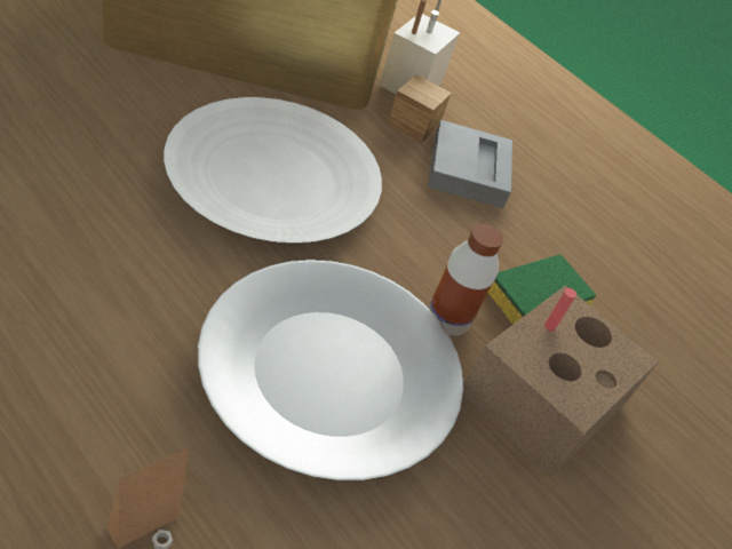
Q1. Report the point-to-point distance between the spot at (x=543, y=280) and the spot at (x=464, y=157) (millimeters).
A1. 199

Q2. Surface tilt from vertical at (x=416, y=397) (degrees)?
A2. 71

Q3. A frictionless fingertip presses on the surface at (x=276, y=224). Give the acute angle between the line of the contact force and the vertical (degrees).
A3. 19

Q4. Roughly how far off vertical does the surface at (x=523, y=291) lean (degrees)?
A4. 90

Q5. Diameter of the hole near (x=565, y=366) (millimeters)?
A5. 31

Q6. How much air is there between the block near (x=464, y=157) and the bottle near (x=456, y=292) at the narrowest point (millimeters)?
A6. 171

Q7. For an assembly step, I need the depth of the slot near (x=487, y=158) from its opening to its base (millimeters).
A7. 9

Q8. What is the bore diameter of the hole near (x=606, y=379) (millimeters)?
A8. 20

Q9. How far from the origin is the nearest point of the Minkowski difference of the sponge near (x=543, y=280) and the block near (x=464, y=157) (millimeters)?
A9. 101

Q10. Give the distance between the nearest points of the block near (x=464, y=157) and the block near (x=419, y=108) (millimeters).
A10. 5

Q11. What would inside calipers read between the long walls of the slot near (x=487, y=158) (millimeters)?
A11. 24

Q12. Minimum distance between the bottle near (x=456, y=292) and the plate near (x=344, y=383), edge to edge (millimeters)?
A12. 8

